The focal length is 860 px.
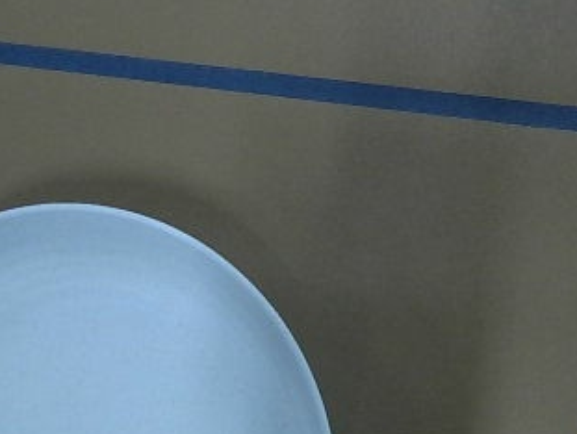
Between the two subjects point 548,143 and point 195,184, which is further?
point 195,184

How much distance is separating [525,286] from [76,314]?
7.58 inches

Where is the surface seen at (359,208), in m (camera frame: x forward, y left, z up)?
(0.363, -0.030, 0.004)

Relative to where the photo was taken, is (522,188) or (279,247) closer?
(522,188)

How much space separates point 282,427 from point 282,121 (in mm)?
129

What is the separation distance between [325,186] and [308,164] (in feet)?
0.040

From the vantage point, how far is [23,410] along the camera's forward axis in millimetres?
386

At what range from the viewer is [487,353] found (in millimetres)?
346

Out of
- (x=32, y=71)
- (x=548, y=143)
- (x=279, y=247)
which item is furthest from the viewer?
(x=32, y=71)

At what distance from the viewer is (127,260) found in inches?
14.67

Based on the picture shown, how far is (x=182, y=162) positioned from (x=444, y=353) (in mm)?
141

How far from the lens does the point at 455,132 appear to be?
355 millimetres

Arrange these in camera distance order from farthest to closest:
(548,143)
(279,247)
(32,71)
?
(32,71) → (279,247) → (548,143)

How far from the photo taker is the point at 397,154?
360 mm

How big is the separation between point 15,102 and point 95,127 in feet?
0.132

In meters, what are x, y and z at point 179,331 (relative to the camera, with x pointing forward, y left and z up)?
(0.371, 0.046, -0.049)

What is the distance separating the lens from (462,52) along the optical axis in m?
0.356

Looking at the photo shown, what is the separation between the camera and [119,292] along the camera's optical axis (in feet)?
1.240

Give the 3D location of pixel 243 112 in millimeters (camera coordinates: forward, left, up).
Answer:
(378, 19, 46)

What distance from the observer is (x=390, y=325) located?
35.7 centimetres

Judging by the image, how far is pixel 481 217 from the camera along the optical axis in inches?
13.79

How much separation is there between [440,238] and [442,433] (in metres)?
0.081

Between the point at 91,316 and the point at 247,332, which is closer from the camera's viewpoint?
the point at 247,332
